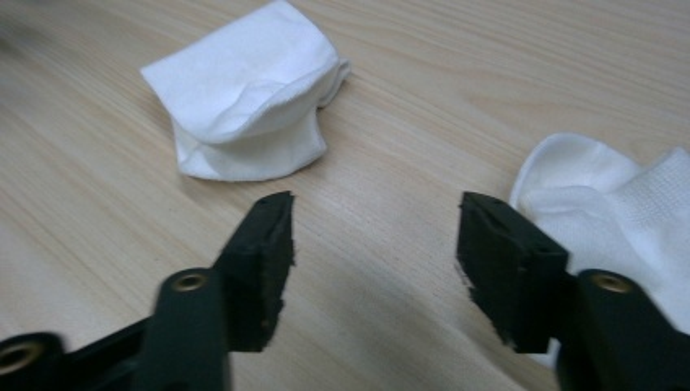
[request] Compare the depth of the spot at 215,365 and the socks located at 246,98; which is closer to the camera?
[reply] the spot at 215,365
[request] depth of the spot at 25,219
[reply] 144 millimetres
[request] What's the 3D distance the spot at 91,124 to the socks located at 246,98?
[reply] 83 millimetres
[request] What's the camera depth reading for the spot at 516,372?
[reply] 115 millimetres
